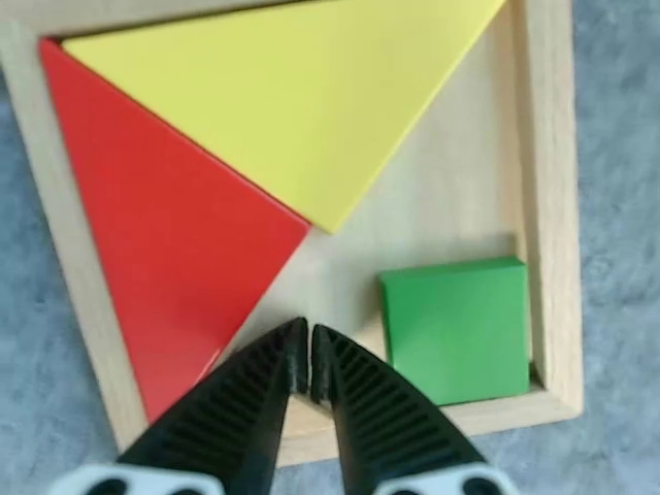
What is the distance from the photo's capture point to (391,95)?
0.331ft

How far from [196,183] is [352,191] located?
0.035 meters

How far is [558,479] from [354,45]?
13.3 centimetres

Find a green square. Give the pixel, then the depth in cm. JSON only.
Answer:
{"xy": [457, 327], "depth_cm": 11.4}

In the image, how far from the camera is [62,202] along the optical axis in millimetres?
103

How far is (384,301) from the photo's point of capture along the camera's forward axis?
11.3 cm

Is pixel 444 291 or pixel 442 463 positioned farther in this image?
pixel 444 291

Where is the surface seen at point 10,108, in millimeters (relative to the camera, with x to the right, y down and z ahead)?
(-75, -32, 105)

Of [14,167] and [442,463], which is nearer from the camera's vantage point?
[442,463]

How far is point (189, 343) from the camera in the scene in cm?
11.1

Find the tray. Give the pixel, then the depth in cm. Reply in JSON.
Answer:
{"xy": [553, 206], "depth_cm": 11.0}

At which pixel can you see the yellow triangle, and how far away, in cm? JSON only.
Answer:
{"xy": [298, 92], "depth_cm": 10.0}

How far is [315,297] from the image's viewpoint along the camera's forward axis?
118mm

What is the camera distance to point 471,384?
11.8 centimetres

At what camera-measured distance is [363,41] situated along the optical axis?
0.098 metres

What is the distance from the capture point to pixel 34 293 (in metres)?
0.116

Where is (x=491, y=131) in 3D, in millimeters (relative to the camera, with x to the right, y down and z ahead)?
(36, -28, 111)

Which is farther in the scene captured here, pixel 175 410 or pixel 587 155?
pixel 587 155

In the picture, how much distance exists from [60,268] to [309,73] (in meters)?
0.077
